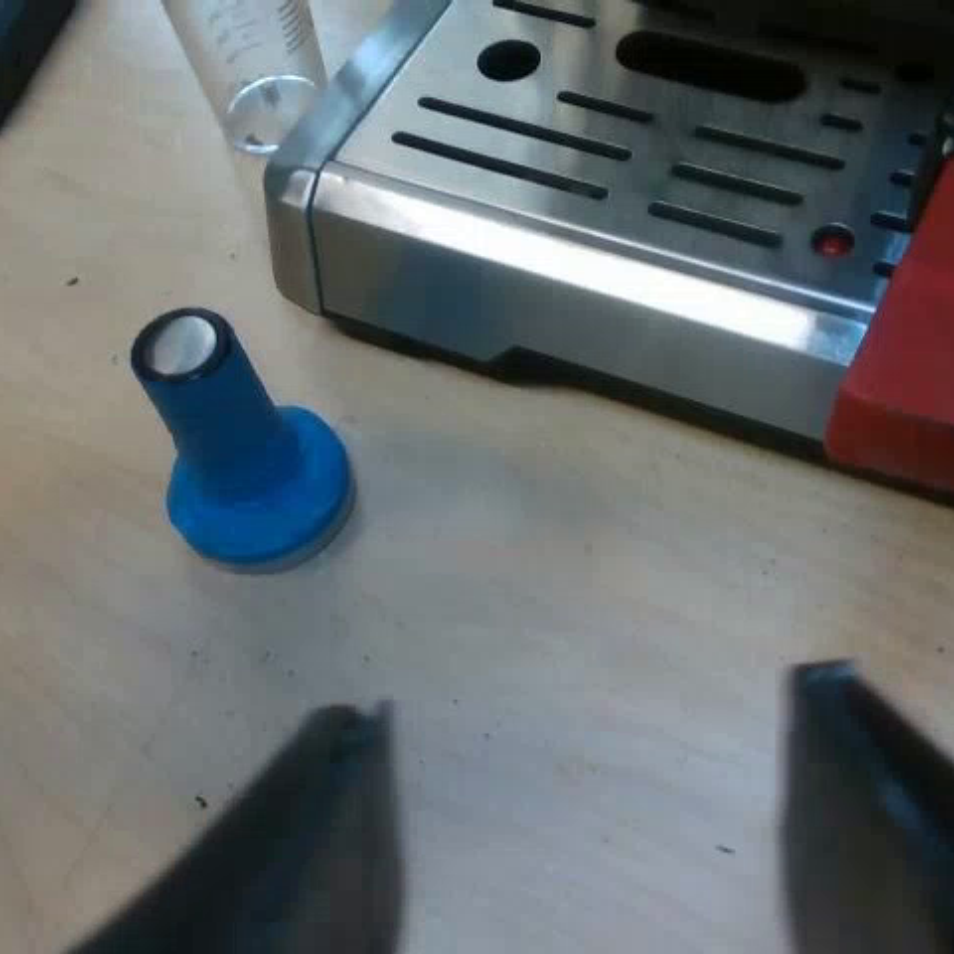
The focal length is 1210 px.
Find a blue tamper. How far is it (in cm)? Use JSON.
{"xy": [243, 446], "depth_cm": 31.2}
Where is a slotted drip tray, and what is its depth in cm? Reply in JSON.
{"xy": [573, 187], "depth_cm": 33.2}
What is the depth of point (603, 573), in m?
0.329
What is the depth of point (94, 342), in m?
0.389
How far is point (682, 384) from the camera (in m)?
0.323
